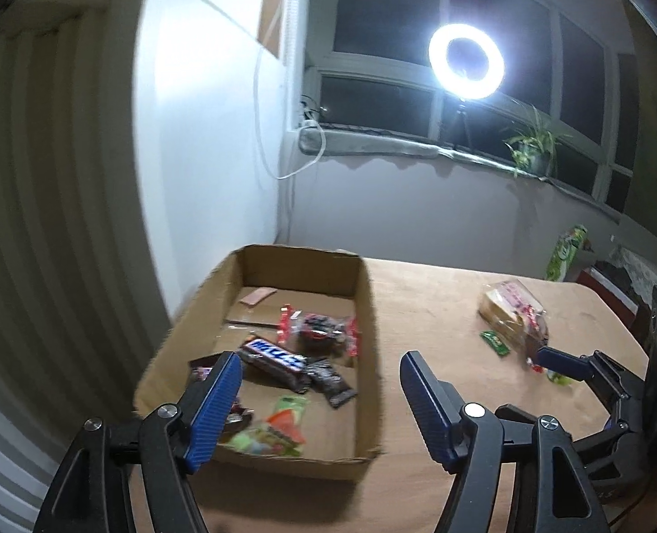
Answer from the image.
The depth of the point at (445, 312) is 37.0 centimeters.
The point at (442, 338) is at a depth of 32.0 centimeters.
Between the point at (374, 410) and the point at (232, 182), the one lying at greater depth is the point at (232, 182).
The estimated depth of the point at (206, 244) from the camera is 34.2 centimeters.
